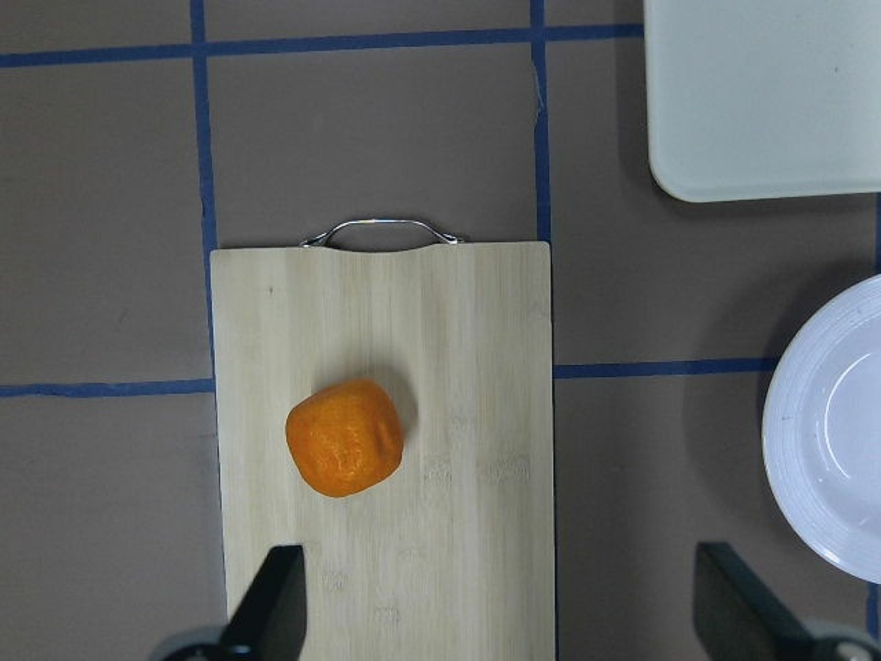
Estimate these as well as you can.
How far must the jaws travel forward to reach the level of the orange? 9.1 inches
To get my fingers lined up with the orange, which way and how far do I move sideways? left: 2.9 inches
